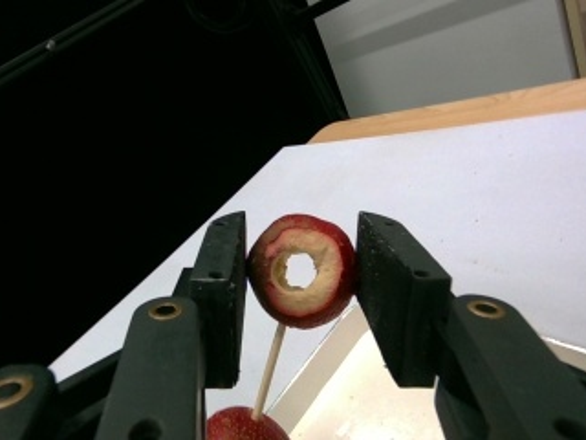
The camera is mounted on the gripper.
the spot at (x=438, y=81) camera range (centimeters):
134.6
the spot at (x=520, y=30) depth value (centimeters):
115.0
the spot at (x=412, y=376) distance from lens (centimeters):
7.7
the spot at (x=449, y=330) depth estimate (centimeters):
7.0
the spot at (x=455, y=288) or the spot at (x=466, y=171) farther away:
spot at (x=466, y=171)
